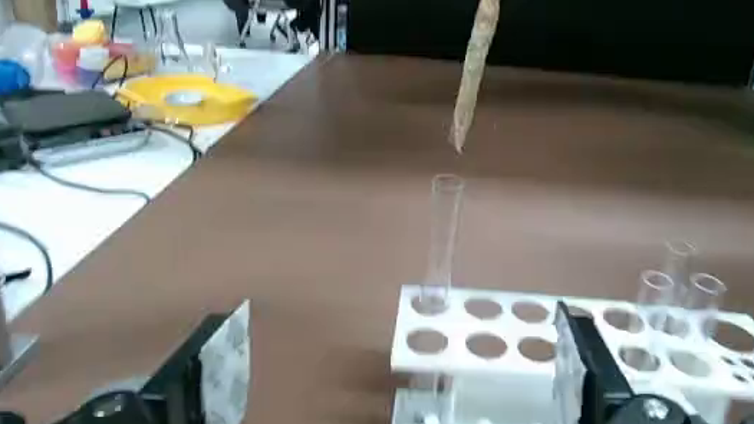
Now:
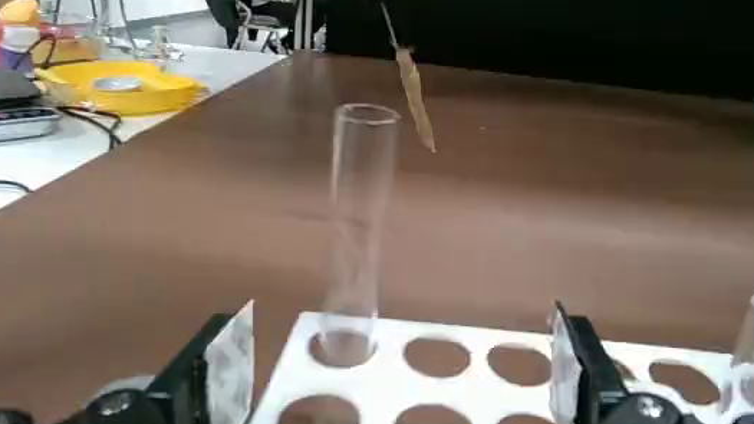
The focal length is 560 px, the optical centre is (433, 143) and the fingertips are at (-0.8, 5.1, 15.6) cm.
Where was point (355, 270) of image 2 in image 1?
[439, 261]
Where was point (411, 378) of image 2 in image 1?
[471, 319]
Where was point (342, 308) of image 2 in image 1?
[432, 281]
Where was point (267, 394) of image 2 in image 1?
[395, 330]
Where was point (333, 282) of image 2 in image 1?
[427, 268]
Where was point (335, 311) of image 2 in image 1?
[428, 283]
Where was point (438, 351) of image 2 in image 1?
[482, 305]
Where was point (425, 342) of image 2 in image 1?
[475, 301]
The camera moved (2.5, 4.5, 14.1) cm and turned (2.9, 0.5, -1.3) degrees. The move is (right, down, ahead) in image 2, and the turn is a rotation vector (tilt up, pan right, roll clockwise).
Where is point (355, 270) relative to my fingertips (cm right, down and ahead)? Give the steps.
In image 1: (439, 261)
Lens distortion: small
Without the rotation = (439, 261) rotated by (-2.9, -0.5, 1.3) degrees = (431, 291)
Disparity in x = 431 - 355 = 76 px
Pixels from centre = 431 - 433 = -2 px
Depth = (focal length * move right - pixels from centre * move ahead) / disparity = (560 * 2.5 - (-2) * 14.1) / 76 = (1400 - (-28.2)) / 76 = 1428.2 / 76 = 18.8 cm
Right of the camera = (x - centre x) * depth / focal length = (355 - 433) * 18.8 / 560 = -2.6 cm
Down from the camera = (y - centre y) * depth / focal length = (270 - 143) * 18.8 / 560 = 4.3 cm
Offset = (right, down, depth) - fingertips = (-2.6, 4.3, 18.8) - (-0.8, 5.1, 15.6) = (-1.8, -0.8, 3.2) cm
Between the fingers? no
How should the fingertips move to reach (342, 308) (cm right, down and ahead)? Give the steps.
In image 1: (432, 281)
Lens distortion: small
Without the rotation = (432, 281) rotated by (-2.9, -0.5, 1.3) degrees = (424, 311)
Disparity in x = 424 - 342 = 82 px
Pixels from centre = 424 - 433 = -9 px
Depth = (focal length * move right - pixels from centre * move ahead) / disparity = (560 * 2.5 - (-9) * 14.1) / 82 = (1400 - (-126.9)) / 82 = 1526.9 / 82 = 18.6 cm
Right of the camera = (x - centre x) * depth / focal length = (342 - 433) * 18.6 / 560 = -3.0 cm
Down from the camera = (y - centre y) * depth / focal length = (308 - 143) * 18.6 / 560 = 5.5 cm
Offset = (right, down, depth) - fingertips = (-3.0, 5.5, 18.6) - (-0.8, 5.1, 15.6) = (-2.2, 0.4, 3.0) cm
Between the fingers? no
